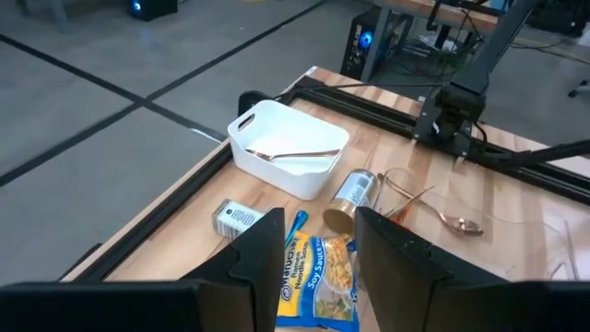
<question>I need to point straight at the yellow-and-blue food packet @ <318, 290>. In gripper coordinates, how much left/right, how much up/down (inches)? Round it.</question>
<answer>right by 1 in / down by 8 in</answer>
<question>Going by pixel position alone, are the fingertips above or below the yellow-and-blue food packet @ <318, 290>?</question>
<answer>above</answer>
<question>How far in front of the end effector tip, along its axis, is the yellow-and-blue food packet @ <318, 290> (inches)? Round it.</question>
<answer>about 8 in</answer>
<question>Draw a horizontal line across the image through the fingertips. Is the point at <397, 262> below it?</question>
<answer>yes</answer>
